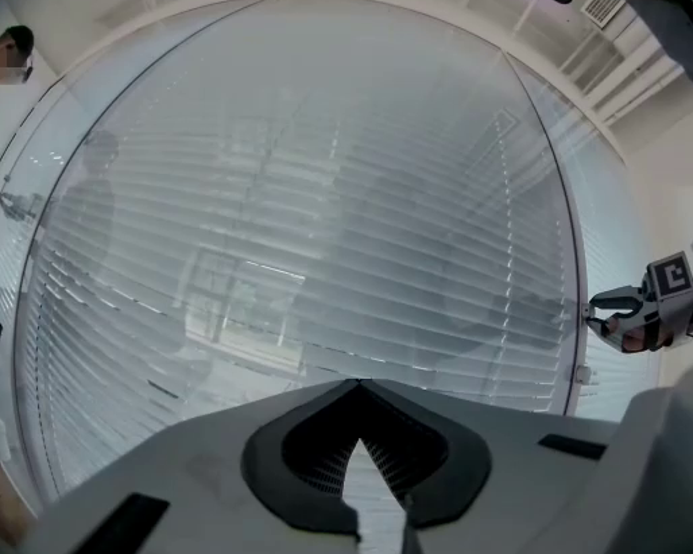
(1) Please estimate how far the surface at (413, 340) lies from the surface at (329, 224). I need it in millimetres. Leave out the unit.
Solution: 162
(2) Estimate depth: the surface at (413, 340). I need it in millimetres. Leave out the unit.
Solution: 214
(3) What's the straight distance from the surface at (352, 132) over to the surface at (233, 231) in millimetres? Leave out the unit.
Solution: 215
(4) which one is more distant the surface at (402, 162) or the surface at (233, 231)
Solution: surface at (402, 162)
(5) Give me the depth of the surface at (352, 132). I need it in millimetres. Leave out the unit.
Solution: 262
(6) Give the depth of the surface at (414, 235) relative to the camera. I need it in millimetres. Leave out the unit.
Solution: 238
